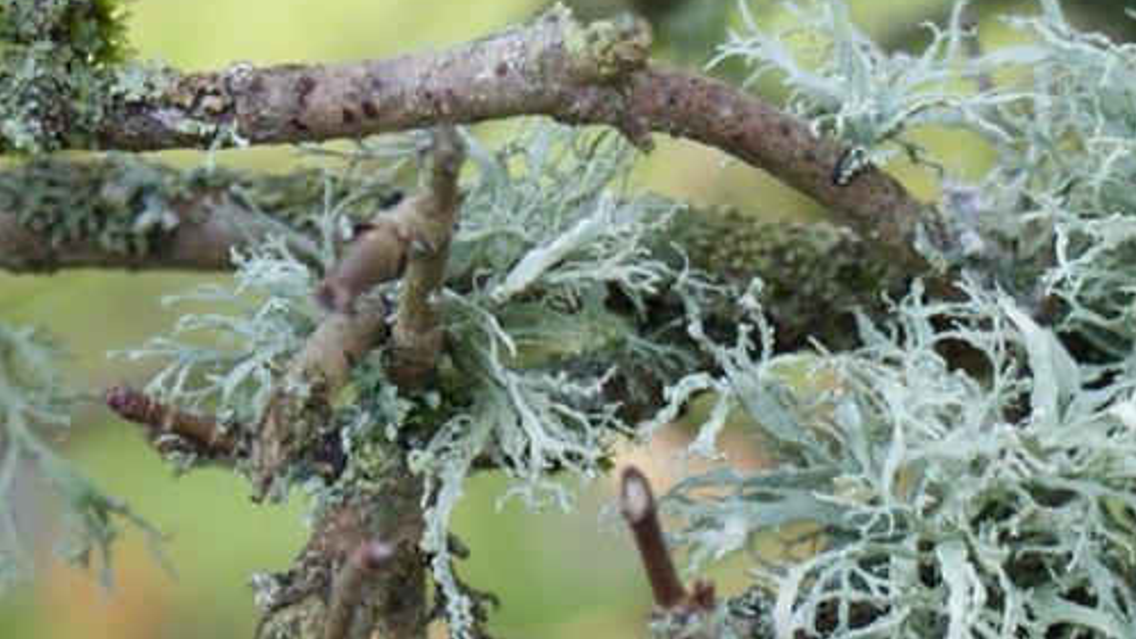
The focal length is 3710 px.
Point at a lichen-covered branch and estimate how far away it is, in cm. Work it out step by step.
Location: (516, 87)
Edge pixels: (119, 108), (923, 212)
Span in the image = √((923 − 119)² + (212 − 108)²) = 811 px
True span ≈ 6.3 cm
Distance = focal length × true span ÷ span in the image = 3710 × 6.3 ÷ 811 = 28.8 cm
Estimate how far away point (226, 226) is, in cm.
34.3
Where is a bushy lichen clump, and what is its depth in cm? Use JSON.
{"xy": [1105, 385], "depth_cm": 31.2}
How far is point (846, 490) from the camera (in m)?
0.29
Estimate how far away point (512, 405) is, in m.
0.30
